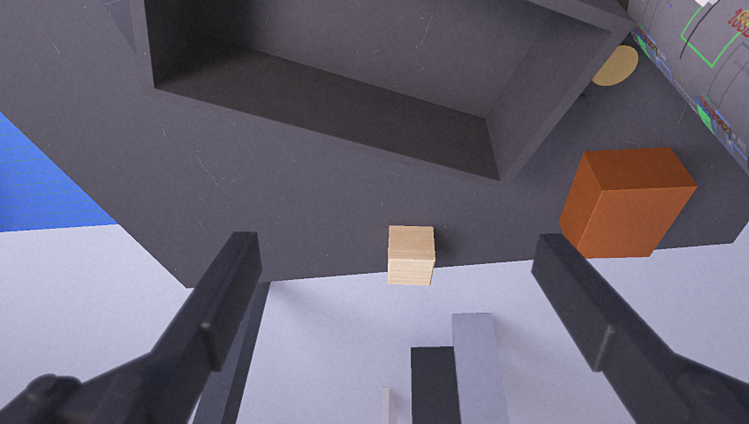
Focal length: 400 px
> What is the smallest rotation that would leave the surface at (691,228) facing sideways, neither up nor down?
90°
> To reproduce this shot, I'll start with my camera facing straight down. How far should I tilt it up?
48°
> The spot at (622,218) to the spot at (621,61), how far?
10.5 cm
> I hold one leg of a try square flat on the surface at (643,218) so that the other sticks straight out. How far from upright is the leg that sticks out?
0°
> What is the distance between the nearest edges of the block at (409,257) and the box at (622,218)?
10.5 cm
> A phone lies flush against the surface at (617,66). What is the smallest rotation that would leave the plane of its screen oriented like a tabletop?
0°
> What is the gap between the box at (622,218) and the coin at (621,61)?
5.2 cm
